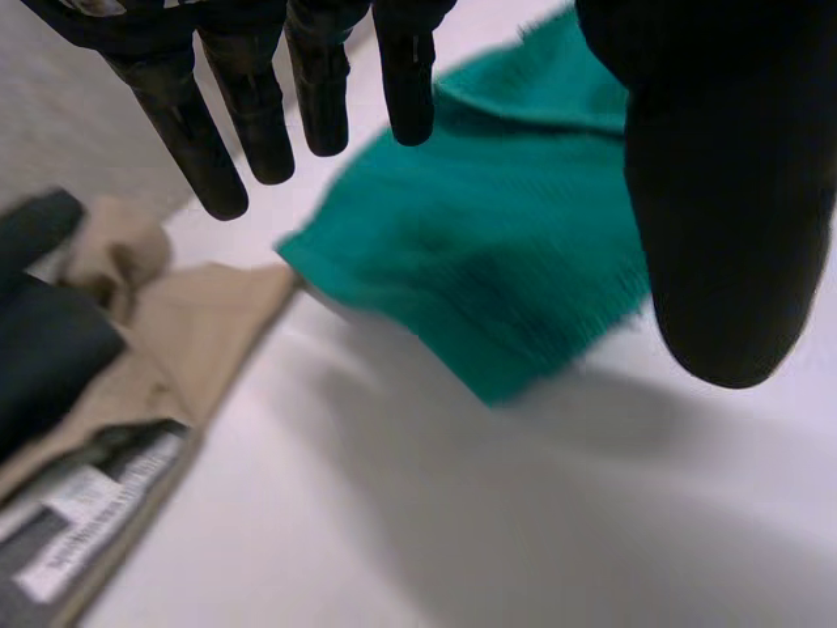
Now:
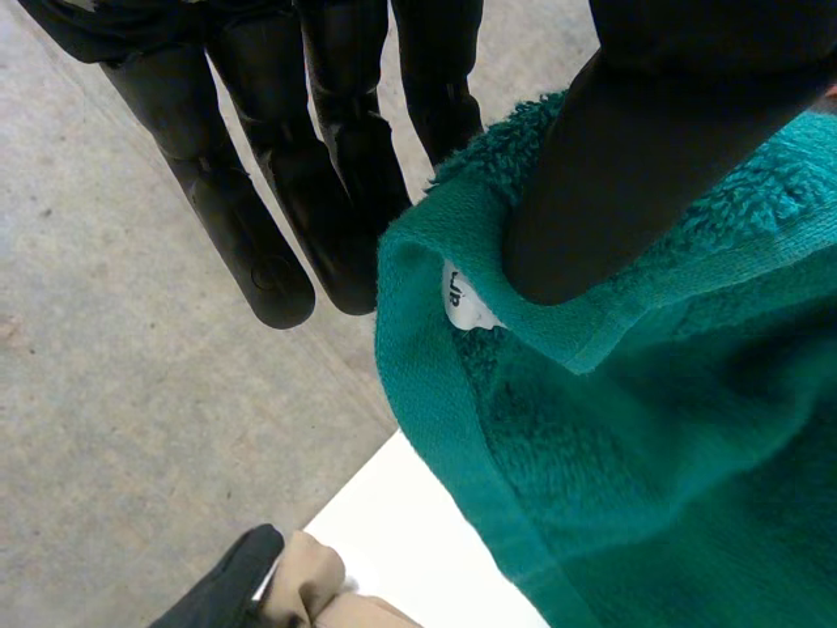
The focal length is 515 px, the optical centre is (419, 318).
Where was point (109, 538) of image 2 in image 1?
out of view
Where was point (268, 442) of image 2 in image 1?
[69, 149]
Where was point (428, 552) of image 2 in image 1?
[273, 223]
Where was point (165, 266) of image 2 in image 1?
out of view
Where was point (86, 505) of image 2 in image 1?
out of view
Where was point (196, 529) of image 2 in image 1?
out of view
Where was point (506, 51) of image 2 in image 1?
out of view
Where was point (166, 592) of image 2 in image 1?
out of view
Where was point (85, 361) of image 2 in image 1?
out of view
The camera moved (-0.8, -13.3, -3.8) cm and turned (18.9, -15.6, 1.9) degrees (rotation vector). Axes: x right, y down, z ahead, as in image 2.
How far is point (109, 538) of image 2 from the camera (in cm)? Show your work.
Same point in image 1: out of view, so can't triangulate
Estimated depth: about 58.3 cm
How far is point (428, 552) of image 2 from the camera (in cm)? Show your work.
Same point in image 1: (273, 223)
Lens distortion: small
Corrected for the turn = (273, 223) rotated by (-18.9, 15.6, -1.9) degrees = (418, 398)
Disparity in y = 398 - 552 = -154 px
Pixels from centre = 398 - 318 = 80 px
Depth = (focal length * move down - pixels from centre * move ahead) / disparity = (515 * (-13.3) - 80 * (-3.8)) / (-154) = (-6849.5 - (-304)) / (-154) = -6545.5 / (-154) = 42.5 cm
